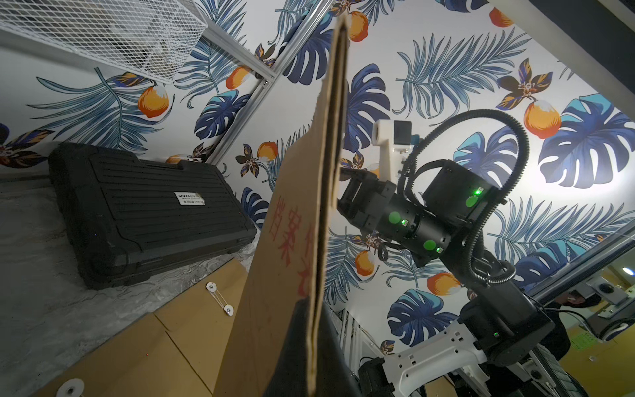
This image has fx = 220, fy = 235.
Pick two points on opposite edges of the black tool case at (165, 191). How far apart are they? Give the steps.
Actual span ≈ 36.8 cm
Edge pixels: (66, 223), (220, 174)
Span in the image = sqrt((220 - 66)^2 + (223 - 174)^2) = 162 px
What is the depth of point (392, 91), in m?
0.705
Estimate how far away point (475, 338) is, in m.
0.415
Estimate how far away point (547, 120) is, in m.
0.605
